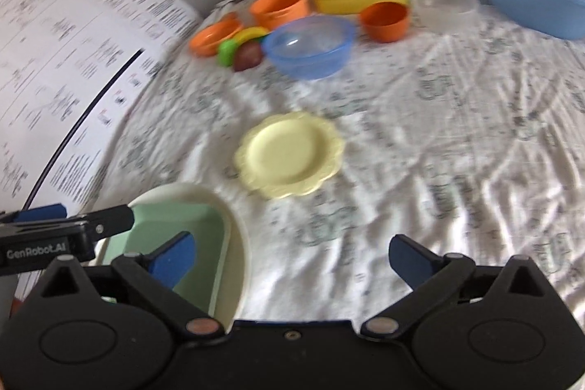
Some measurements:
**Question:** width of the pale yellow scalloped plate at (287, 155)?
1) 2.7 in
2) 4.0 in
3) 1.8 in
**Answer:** 2) 4.0 in

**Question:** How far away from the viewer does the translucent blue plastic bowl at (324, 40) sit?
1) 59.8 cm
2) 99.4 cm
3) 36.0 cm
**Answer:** 3) 36.0 cm

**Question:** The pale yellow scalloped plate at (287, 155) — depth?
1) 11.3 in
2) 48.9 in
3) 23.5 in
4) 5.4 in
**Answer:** 1) 11.3 in

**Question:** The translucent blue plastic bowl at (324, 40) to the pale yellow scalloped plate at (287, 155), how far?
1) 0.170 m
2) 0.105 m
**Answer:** 1) 0.170 m

